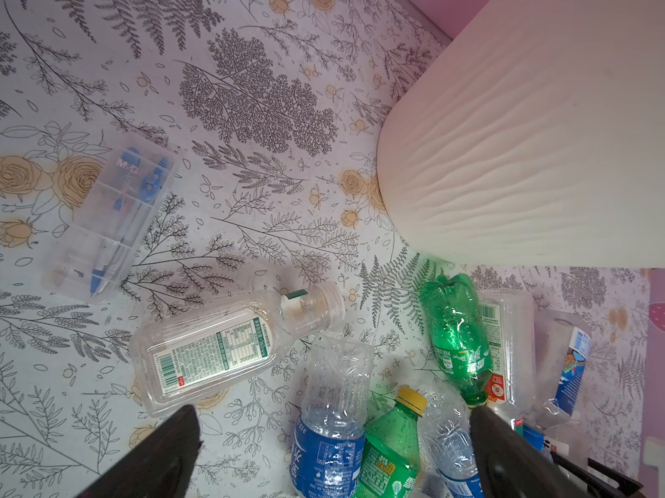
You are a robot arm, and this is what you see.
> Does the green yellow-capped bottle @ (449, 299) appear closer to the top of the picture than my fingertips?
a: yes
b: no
a
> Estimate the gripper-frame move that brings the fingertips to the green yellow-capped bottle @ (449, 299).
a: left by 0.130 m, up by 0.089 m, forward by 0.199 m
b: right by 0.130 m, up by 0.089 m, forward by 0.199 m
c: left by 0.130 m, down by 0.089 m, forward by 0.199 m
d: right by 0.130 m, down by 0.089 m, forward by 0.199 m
d
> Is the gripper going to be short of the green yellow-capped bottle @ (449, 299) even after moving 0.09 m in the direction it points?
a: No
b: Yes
b
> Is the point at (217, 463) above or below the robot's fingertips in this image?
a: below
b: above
a
